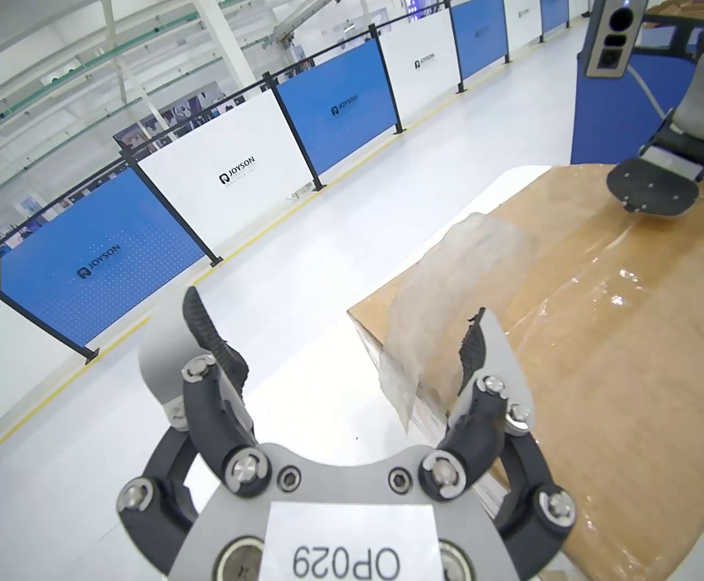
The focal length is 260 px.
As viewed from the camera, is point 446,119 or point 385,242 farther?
point 446,119

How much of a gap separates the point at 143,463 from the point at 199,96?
313.84 inches

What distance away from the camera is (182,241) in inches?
96.91

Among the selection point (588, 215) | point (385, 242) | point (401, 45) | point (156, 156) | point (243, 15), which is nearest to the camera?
point (588, 215)

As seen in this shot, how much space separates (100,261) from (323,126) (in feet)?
8.138

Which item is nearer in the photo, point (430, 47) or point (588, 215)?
point (588, 215)

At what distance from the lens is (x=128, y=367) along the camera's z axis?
190.9 cm

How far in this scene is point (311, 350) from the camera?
46.3 centimetres

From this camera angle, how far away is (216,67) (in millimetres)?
6083

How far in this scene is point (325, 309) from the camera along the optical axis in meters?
1.524

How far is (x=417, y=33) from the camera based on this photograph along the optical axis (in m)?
2.978

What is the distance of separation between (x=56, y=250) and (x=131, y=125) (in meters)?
5.790

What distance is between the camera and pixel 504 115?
8.472 ft

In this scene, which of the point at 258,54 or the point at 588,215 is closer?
the point at 588,215

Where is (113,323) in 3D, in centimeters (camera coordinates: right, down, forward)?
(-211.4, 24.8, 234.3)

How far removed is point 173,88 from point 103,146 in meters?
2.090

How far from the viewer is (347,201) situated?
2.503 metres

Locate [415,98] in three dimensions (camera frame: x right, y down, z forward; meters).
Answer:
(0.946, -2.552, 3.289)

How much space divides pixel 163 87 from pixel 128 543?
27.010 ft

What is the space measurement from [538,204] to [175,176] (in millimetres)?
2765

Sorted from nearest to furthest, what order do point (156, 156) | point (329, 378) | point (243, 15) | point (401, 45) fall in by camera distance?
point (329, 378) < point (156, 156) < point (401, 45) < point (243, 15)

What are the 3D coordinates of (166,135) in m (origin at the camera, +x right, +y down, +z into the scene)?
(-1.510, -1.390, 2.172)

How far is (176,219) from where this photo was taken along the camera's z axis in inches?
93.28
